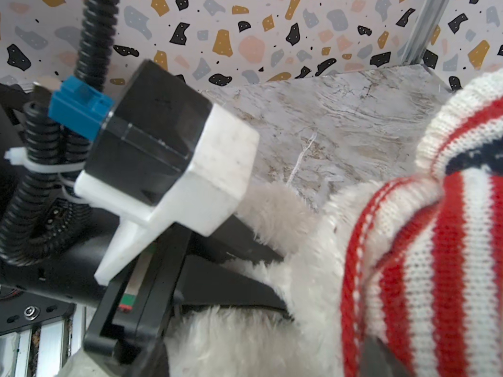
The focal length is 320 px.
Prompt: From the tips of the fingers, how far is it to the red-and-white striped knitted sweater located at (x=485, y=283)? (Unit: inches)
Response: approximately 2.5 inches

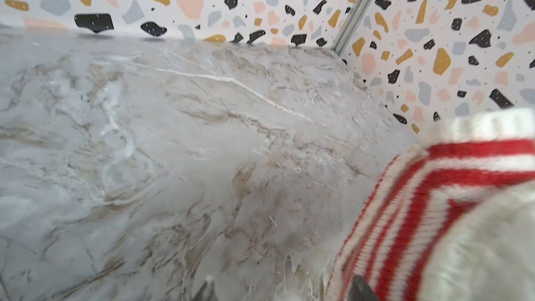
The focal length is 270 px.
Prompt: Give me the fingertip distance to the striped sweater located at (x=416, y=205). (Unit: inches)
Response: approximately 2.9 inches

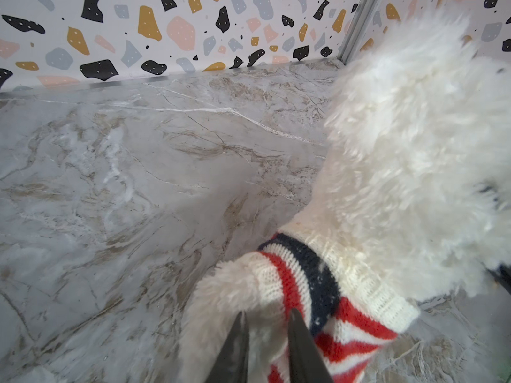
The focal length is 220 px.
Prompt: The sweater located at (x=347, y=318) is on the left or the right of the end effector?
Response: right

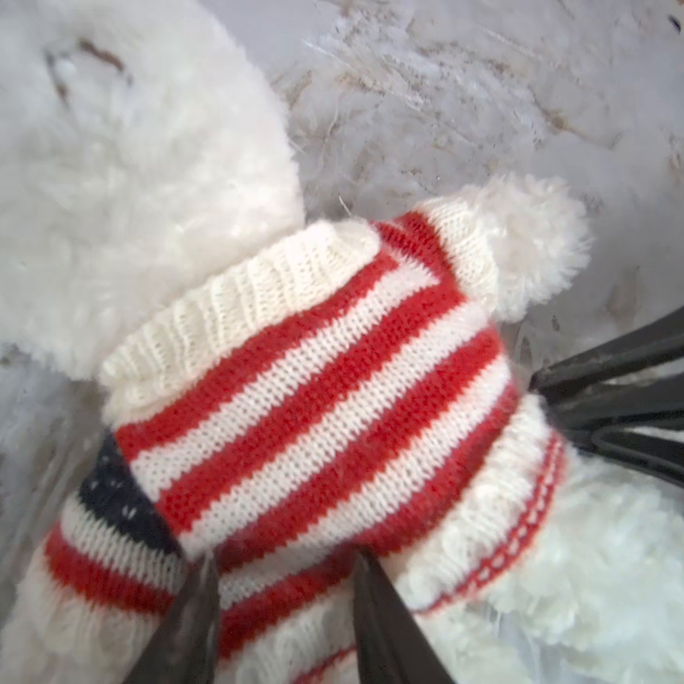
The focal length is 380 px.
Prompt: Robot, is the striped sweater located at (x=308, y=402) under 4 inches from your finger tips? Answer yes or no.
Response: yes

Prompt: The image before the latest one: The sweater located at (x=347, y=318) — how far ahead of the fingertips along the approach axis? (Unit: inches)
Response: approximately 0.2 inches

